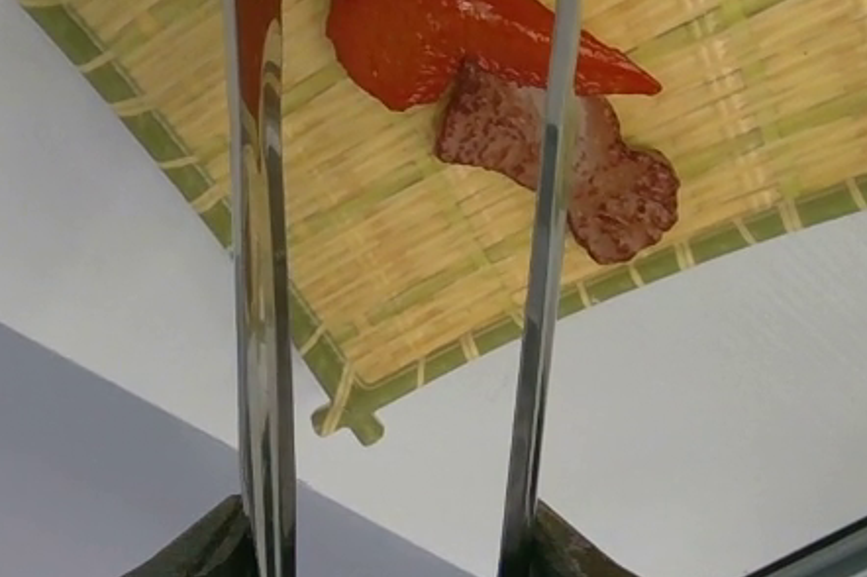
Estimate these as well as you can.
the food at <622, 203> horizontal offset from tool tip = right 6.1cm
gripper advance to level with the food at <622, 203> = 10.6cm
